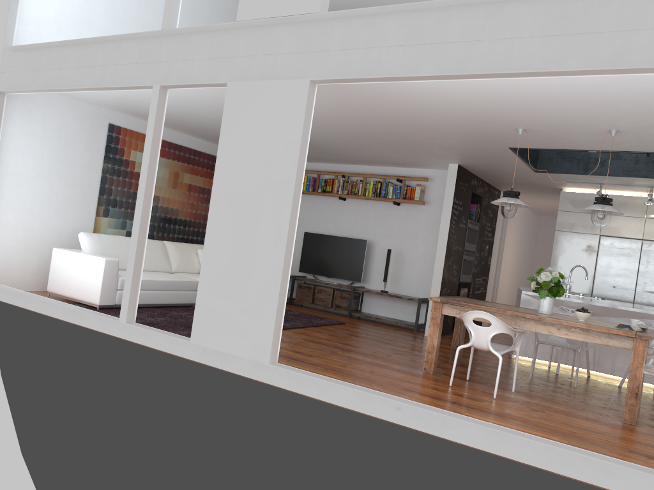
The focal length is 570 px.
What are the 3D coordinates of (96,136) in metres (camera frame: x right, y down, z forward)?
(-3.09, -1.46, 7.59)

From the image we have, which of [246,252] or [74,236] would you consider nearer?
[246,252]

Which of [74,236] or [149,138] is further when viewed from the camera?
[74,236]

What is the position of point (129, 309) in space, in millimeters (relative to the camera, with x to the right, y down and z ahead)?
(-1716, 559, 4934)

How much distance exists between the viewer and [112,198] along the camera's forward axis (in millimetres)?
7919

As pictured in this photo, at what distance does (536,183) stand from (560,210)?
564mm

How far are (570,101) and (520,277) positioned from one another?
8397 mm

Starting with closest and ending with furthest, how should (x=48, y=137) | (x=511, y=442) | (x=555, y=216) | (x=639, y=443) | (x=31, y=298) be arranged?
(x=511, y=442)
(x=639, y=443)
(x=31, y=298)
(x=48, y=137)
(x=555, y=216)

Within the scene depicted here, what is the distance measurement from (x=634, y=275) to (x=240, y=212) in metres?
6.44

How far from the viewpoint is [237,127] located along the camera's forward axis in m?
4.43

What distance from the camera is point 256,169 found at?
4.30 meters

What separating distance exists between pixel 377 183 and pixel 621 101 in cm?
499

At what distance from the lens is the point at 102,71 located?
216 inches

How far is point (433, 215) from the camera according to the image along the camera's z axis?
28.9 feet

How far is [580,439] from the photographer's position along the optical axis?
3.91 m

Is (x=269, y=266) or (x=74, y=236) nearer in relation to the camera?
(x=269, y=266)

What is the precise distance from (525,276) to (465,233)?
4.89 m

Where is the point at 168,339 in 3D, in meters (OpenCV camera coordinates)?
(-1.34, 0.79, 4.78)

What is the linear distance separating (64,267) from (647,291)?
778 centimetres

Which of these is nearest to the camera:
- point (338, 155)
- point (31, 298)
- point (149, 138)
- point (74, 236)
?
point (149, 138)

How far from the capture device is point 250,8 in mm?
4453

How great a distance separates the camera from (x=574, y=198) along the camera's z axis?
28.5 feet

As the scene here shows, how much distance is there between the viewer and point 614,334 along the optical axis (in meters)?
4.68
